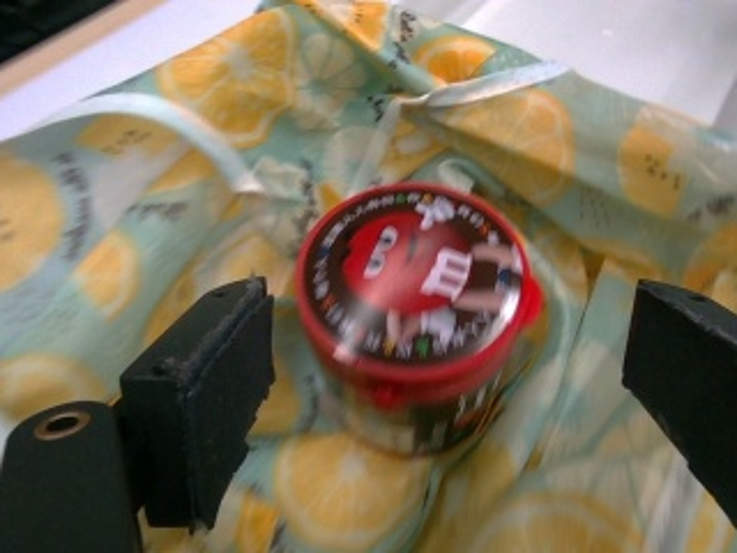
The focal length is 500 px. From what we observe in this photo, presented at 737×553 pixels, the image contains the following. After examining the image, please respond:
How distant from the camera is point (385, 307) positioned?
0.128 meters

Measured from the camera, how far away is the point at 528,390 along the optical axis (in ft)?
0.504

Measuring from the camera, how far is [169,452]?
67mm

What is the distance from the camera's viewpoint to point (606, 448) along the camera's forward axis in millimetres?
126

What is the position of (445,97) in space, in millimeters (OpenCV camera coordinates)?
(28, -65, 180)

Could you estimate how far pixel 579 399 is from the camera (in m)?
0.162

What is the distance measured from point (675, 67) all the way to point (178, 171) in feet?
1.000

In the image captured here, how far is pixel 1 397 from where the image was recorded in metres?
0.131

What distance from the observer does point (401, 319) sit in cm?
12.6

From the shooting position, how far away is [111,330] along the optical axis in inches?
5.74

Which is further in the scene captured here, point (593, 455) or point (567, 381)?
point (567, 381)

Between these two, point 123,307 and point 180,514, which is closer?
point 180,514

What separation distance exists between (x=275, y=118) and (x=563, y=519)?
0.149 m

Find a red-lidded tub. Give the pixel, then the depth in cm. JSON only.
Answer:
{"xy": [418, 302], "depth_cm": 12.8}

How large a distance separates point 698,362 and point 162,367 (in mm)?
78

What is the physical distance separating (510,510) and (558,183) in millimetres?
110

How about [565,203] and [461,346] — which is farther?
[565,203]

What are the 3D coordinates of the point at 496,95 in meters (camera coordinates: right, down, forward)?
(0.046, -0.065, 0.176)
